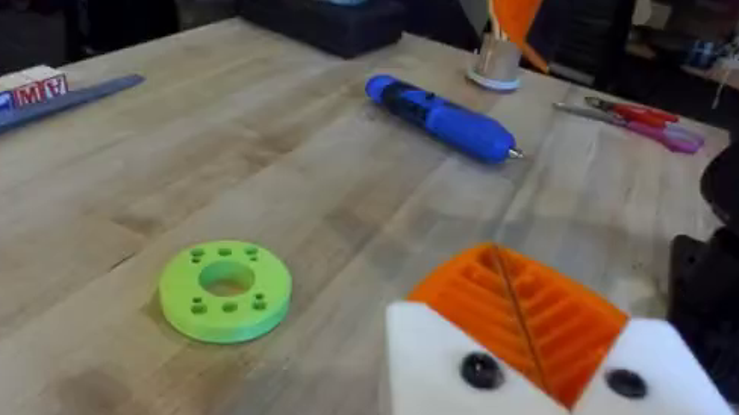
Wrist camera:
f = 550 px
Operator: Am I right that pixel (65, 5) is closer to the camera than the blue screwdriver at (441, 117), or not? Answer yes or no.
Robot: no
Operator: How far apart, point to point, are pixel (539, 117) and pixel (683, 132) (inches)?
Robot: 7.9 inches
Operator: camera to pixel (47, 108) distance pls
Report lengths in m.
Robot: 0.554 meters
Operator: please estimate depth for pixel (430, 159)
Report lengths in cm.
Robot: 61.5 centimeters
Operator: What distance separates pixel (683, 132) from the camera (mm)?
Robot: 775 millimeters
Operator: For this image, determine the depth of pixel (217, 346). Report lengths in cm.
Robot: 35.0 centimeters
